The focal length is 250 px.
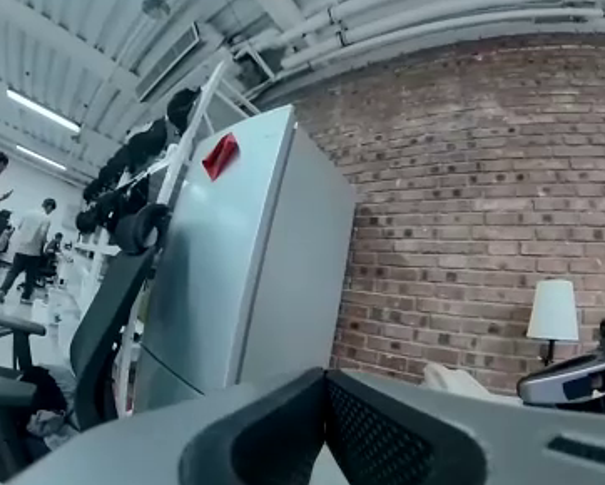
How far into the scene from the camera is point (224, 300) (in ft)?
1.99

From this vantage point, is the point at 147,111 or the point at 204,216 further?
the point at 147,111

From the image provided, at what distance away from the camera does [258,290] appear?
633 millimetres

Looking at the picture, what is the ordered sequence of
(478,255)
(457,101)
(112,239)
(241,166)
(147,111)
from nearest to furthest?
(241,166) → (478,255) → (457,101) → (112,239) → (147,111)

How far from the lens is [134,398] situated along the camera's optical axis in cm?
75.2

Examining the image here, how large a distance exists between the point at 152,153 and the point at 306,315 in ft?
4.21

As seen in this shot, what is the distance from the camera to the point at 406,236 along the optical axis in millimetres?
1001

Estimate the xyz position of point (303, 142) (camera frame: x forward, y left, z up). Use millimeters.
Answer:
(775, -1, 318)

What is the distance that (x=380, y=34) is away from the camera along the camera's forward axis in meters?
1.19

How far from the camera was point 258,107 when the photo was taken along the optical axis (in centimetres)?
205.0

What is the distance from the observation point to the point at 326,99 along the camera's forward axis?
61.75 inches

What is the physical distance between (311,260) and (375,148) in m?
0.76

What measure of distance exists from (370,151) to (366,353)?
38.38 inches

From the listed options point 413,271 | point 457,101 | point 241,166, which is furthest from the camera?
point 457,101

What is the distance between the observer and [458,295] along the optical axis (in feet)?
2.67

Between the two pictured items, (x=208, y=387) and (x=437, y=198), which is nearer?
(x=208, y=387)

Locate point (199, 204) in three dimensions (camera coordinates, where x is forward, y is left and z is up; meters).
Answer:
(0.818, 0.347, 0.127)

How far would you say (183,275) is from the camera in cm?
75.2

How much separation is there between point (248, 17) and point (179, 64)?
690 millimetres

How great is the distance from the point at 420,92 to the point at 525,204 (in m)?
0.81

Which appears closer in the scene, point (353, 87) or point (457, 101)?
point (457, 101)

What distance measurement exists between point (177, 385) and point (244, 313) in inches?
12.62

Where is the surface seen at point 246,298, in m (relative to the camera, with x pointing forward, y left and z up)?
(0.596, 0.136, -0.135)
